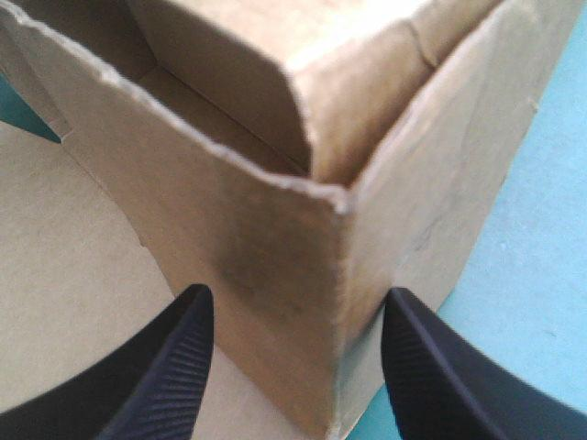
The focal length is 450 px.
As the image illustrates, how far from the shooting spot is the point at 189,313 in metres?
0.100

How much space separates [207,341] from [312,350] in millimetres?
27

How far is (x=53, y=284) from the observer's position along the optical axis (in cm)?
27.9

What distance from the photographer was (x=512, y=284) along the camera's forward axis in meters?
0.238

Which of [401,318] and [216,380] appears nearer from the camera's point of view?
[401,318]

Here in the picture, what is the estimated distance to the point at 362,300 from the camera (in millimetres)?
100

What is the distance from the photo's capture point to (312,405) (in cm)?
15.9

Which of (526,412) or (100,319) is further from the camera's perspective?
(100,319)

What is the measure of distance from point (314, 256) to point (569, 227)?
22.2 cm

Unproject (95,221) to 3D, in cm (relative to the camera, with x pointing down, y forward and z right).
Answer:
(1.5, 29.6, -12.8)

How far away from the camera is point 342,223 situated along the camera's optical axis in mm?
70

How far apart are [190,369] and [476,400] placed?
0.194ft

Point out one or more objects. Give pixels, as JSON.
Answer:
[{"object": "box", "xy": [229, 202]}]

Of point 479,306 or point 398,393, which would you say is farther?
point 479,306

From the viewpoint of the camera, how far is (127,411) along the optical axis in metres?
0.065

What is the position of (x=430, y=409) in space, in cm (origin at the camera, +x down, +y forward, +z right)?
(4.0, 8.6, 2.6)

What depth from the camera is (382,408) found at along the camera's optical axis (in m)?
0.219

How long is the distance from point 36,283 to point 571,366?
0.298m
